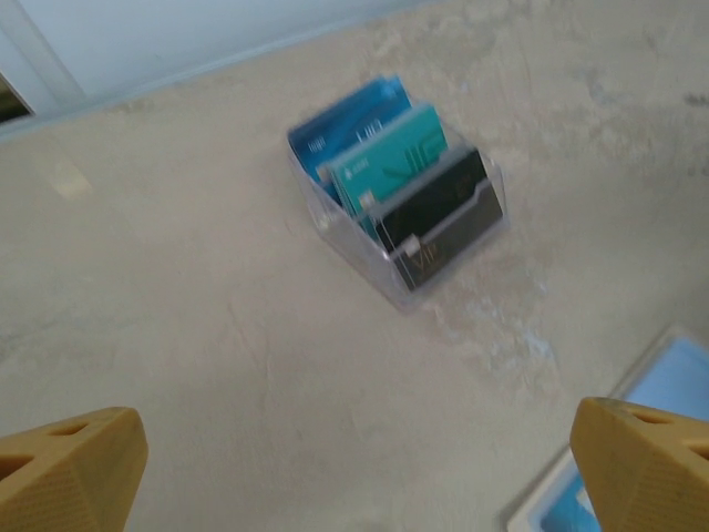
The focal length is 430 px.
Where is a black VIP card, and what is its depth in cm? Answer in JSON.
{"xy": [419, 207], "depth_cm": 26.6}
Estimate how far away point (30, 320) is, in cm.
31.3
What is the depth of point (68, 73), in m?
0.513
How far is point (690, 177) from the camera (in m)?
0.319
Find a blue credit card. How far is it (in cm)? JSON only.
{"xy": [360, 115], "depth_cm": 29.2}
